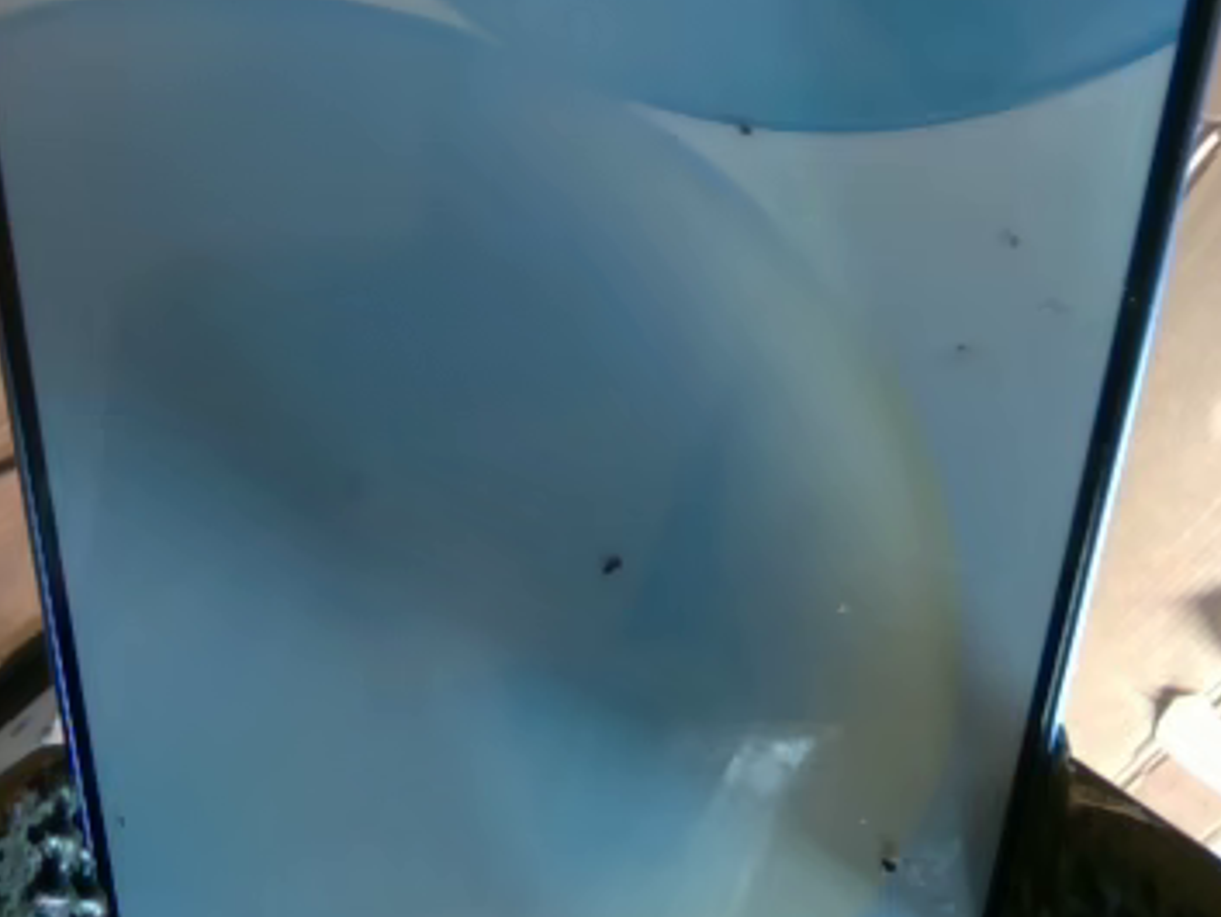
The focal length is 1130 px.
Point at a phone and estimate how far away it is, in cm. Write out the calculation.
Location: (579, 122)
Edges: (12, 401), (1129, 401)
Size in pixels = 1129 - 12 = 1117 px
Physical size ≈ 7.3 cm
Distance from the camera = focal length × physical size / size in pixels = 1130 × 7.3 / 1117 = 7.4 cm
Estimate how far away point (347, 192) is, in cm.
7.0
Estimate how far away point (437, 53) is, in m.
0.067
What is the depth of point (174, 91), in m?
0.068
